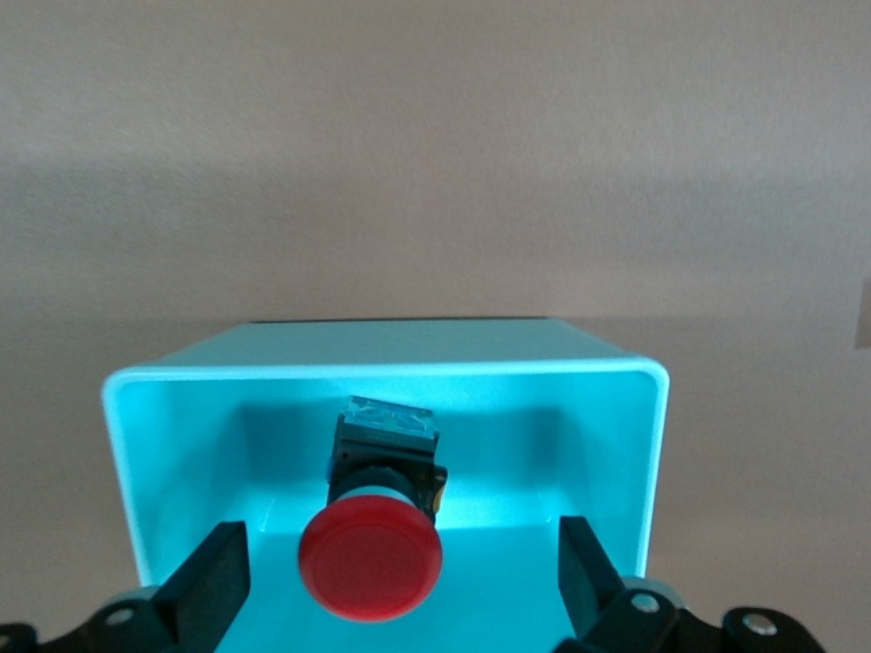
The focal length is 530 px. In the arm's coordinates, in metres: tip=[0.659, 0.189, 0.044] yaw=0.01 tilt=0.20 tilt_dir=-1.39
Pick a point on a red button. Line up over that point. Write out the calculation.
Red button: pixel (372, 562)
Where the gripper would land: (406, 531)
Offset right in the image ≈ -0.008 m
Offset up in the image ≈ 0.010 m, after correcting for the viewing angle (in raw pixels, the point is below the landing spot)
Image right, in the arm's axes = (cos(yaw), sin(yaw)) = (cos(0.01), sin(0.01)) = (1.000, 0.010)
Image up, in the arm's axes = (-sin(yaw), cos(yaw)) = (-0.010, 1.000)
Move = offset right × image right + offset up × image up = -0.008 × (1.000, 0.010) + 0.010 × (-0.010, 1.000) = (-0.008, 0.010) m
Goal = tip + move = (0.659, 0.189) + (-0.008, 0.010) = (0.651, 0.199) m
Length of the move = √((-0.008)² + 0.010²) = 0.013 m
Lined up to begin with (within 0.02 m)? 0.013 < 0.02, so yes
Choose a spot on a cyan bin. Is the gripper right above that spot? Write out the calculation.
Cyan bin: pixel (381, 365)
Where the gripper would land: (406, 531)
Offset right in the image ≈ -0.003 m
Offset up in the image ≈ 0.061 m
Image right, in the arm's axes = (cos(yaw), sin(yaw)) = (cos(0.01), sin(0.01)) = (1.000, 0.010)
Image up, in the arm's axes = (-sin(yaw), cos(yaw)) = (-0.010, 1.000)
Move = offset right × image right + offset up × image up = -0.003 × (1.000, 0.010) + 0.061 × (-0.010, 1.000) = (-0.004, 0.061) m
Goal = tip + move = (0.659, 0.189) + (-0.004, 0.061) = (0.655, 0.250) m
Length of the move = √((-0.004)² + 0.061²) = 0.061 m
Lined up (within 0.02 m)? 0.061 ≥ 0.02, so no
